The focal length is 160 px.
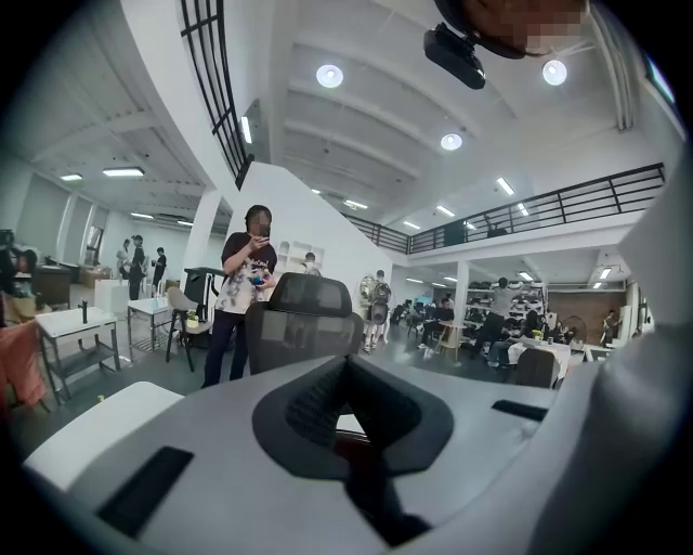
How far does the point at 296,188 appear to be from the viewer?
3489mm

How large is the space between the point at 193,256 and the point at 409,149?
21.563 ft

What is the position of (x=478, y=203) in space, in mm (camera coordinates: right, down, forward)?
(4377, -2262, 4271)

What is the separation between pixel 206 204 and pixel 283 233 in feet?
5.143

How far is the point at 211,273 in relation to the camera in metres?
1.772

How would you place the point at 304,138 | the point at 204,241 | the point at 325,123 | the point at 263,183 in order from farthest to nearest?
the point at 304,138
the point at 325,123
the point at 263,183
the point at 204,241

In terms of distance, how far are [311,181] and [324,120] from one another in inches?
105.90

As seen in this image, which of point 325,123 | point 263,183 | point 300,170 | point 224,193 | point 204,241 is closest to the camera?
point 204,241

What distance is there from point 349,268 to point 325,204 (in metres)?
1.616

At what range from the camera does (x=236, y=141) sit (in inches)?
96.21

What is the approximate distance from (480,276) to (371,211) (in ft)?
16.112

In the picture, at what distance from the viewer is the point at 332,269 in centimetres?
360.9

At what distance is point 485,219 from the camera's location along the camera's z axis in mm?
3517

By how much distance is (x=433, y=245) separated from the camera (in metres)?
4.962

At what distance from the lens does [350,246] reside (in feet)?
12.516

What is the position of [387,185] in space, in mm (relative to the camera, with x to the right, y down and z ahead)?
(1762, -3592, 6256)

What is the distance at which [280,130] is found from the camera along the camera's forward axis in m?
4.153

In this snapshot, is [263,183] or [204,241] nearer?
[204,241]

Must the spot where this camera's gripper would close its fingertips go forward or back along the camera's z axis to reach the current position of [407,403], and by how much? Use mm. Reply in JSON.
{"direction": "back", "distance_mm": 52}

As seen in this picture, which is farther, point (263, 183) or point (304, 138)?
point (304, 138)

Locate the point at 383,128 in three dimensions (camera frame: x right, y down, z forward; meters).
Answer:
(1.232, -4.531, 4.110)

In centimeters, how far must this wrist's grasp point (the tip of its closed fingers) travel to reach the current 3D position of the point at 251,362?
63.9

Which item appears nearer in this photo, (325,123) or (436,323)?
(436,323)

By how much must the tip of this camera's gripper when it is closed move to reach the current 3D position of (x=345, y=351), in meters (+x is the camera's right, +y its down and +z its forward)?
(-0.003, 0.312, 0.595)

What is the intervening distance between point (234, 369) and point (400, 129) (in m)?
6.641

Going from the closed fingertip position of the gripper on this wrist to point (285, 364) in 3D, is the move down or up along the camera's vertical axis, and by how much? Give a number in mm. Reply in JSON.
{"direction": "down", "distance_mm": 323}

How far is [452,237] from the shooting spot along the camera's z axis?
4432 millimetres
